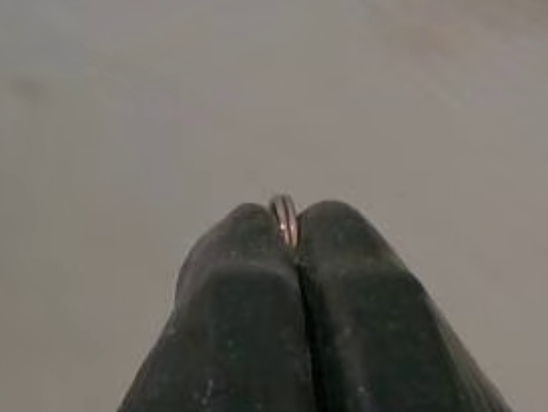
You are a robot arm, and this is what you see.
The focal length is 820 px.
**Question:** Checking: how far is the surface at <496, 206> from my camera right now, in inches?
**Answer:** 12.5 in.

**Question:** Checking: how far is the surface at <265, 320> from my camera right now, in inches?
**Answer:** 2.7 in.

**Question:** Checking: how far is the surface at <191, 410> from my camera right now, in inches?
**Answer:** 2.4 in.

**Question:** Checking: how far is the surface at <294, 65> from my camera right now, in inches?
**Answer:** 14.0 in.

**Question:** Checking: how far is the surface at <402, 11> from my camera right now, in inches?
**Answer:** 12.5 in.

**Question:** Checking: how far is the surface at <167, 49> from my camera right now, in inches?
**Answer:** 15.6 in.

